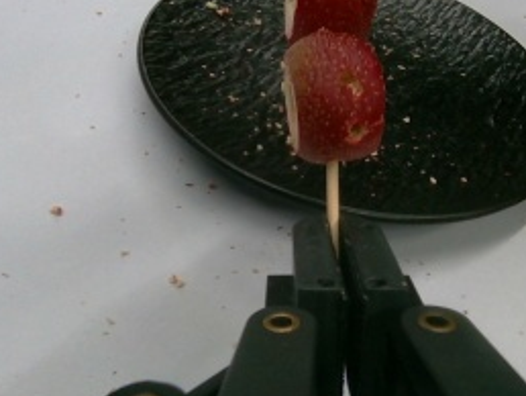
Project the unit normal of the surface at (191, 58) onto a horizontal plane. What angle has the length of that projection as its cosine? 71°
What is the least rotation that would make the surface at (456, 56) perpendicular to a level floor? 76°
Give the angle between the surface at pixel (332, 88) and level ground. 43°
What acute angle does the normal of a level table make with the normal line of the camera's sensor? 41°
